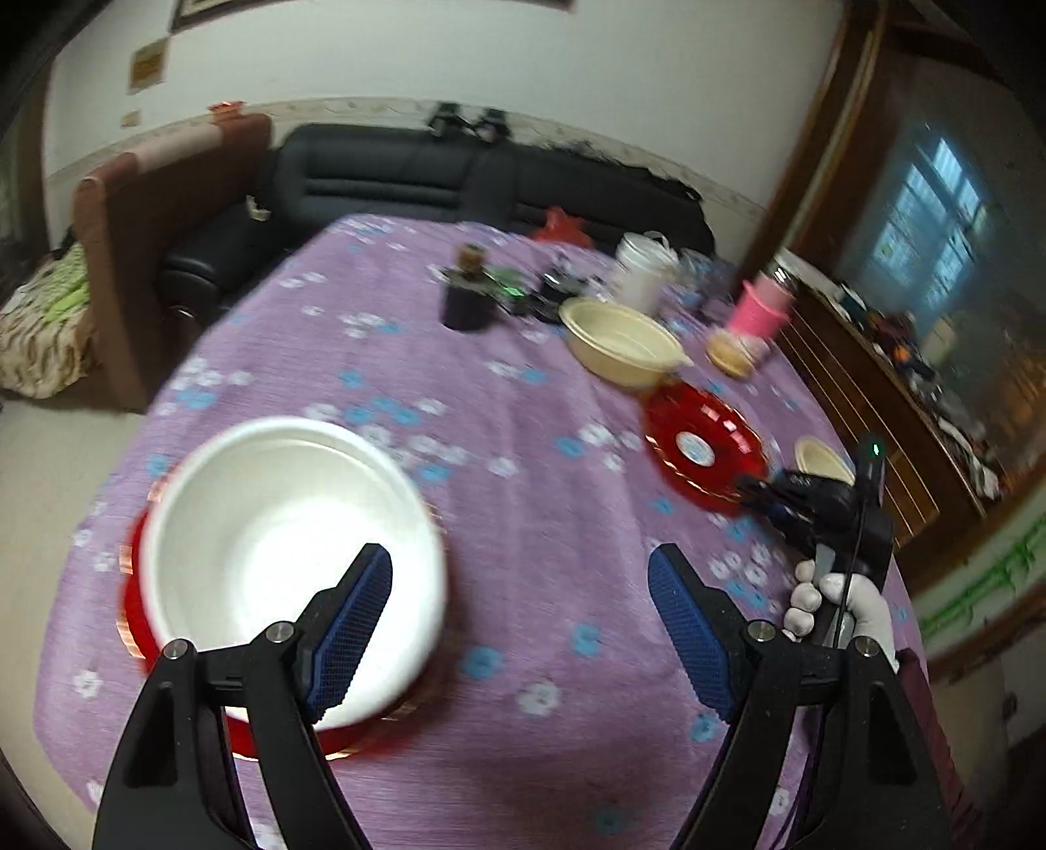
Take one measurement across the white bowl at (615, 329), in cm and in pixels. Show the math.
Actual span ≈ 13.5 cm
Edge pixels: (559, 314), (673, 371)
Span in pixels = √((673 − 559)² + (371 − 314)²) = 127 px
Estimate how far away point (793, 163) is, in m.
1.08
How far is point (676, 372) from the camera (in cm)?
49.2
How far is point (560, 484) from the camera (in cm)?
32.5
